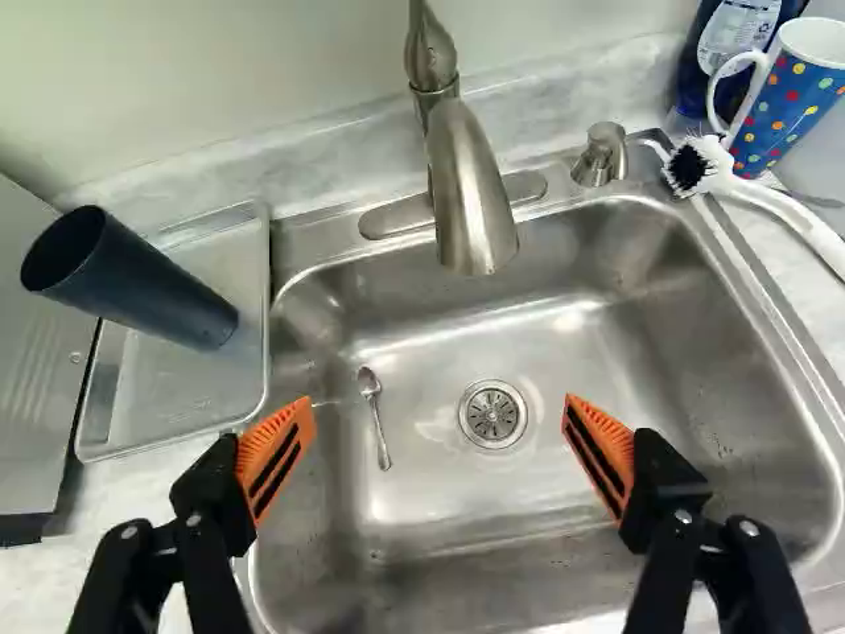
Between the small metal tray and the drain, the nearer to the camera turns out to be the small metal tray.
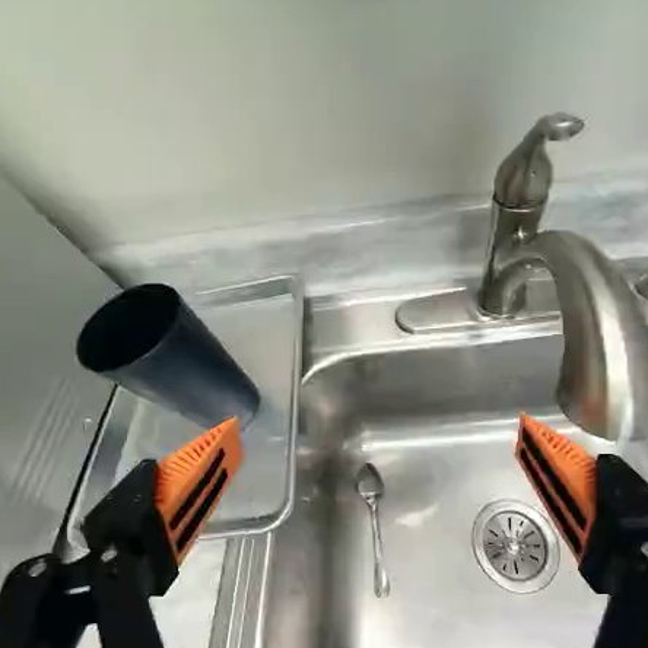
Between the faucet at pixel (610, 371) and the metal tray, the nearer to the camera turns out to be the faucet.
